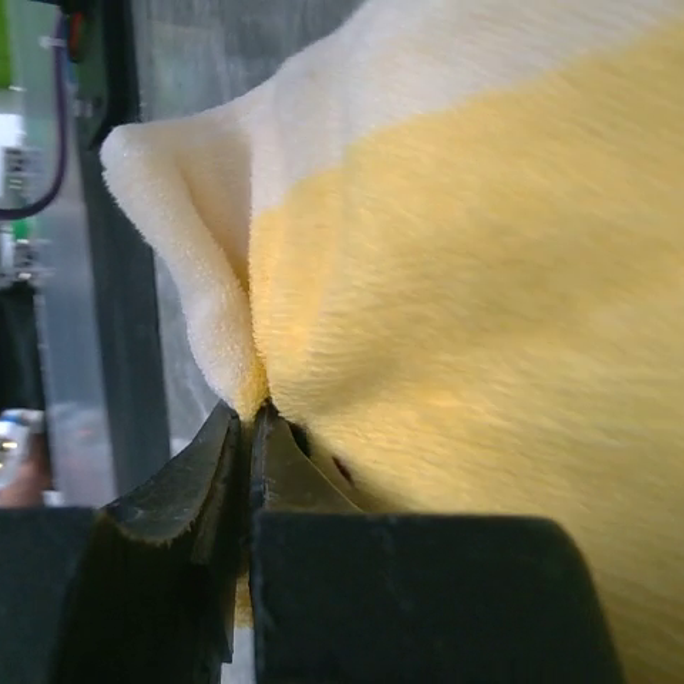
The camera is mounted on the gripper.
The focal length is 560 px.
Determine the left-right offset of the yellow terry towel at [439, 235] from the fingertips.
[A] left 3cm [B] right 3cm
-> B
